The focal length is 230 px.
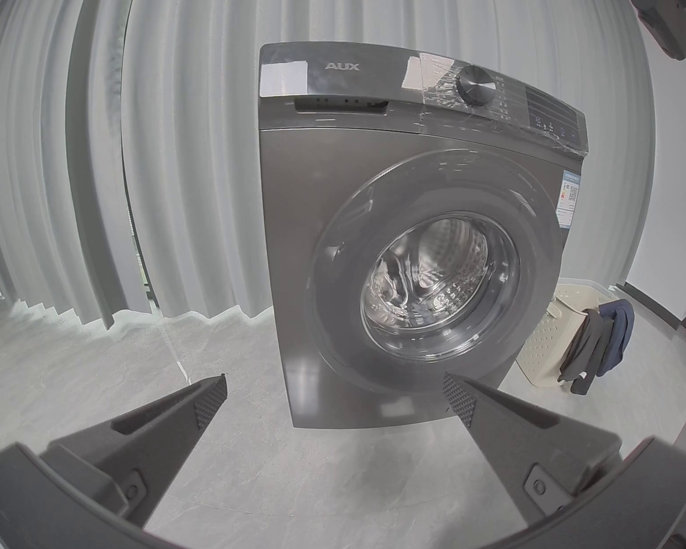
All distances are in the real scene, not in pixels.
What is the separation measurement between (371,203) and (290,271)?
0.162 metres

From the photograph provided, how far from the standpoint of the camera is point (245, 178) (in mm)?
741

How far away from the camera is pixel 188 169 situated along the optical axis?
688 millimetres

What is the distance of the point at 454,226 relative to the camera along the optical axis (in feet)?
1.176

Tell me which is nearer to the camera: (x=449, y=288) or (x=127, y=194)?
(x=449, y=288)

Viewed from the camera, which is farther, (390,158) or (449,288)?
(449,288)

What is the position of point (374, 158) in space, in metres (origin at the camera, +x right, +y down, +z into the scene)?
(0.042, -0.151, 0.283)

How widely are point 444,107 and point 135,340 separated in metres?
1.284

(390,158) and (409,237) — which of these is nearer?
(390,158)

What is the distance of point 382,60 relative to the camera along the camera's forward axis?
0.223 metres

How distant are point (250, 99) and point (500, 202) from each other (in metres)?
0.810

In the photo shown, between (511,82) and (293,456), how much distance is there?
2.949 ft

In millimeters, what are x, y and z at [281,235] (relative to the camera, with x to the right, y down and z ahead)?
(-89, -56, 326)

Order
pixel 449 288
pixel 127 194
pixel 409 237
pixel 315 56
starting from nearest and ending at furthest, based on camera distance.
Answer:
pixel 315 56, pixel 409 237, pixel 449 288, pixel 127 194

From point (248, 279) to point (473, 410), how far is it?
93.1cm

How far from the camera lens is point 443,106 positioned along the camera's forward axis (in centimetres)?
24.5

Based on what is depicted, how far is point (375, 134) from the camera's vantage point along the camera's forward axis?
0.267 metres

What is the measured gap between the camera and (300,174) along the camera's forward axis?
0.943 ft

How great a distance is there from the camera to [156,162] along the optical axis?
0.663 meters

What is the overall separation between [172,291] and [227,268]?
1.009ft

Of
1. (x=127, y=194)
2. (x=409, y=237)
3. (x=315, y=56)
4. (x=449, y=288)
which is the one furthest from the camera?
(x=127, y=194)

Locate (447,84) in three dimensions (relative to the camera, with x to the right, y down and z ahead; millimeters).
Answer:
(143, -250, 236)

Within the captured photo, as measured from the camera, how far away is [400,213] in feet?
0.978
